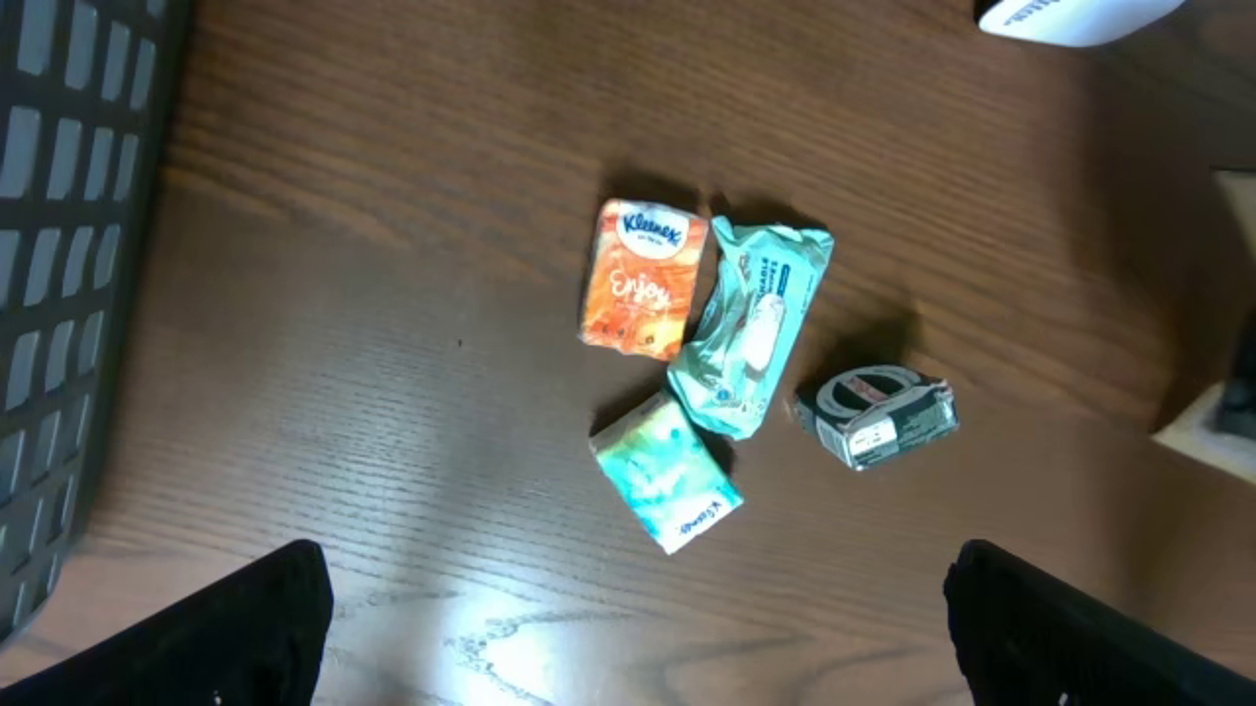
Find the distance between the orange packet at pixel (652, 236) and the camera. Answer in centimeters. 31.3
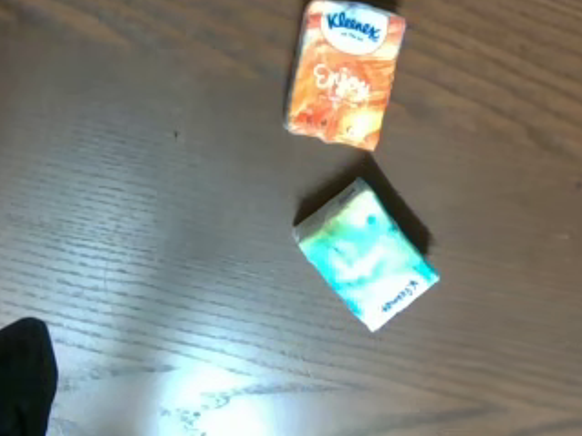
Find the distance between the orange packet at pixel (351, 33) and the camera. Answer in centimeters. 31.0
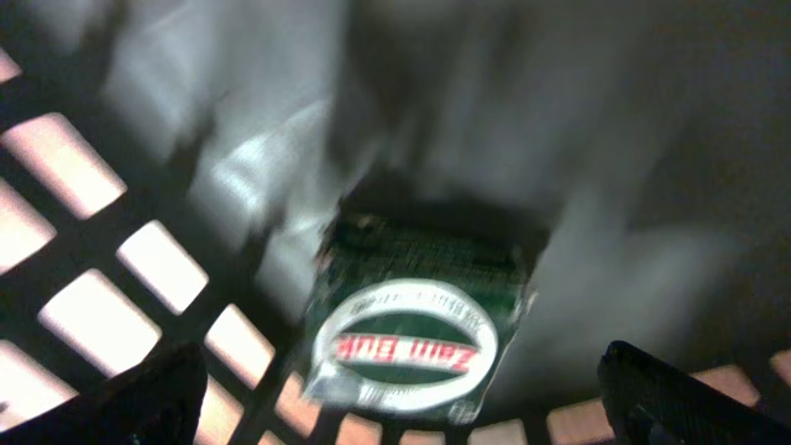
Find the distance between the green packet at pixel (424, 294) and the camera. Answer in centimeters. 11.0
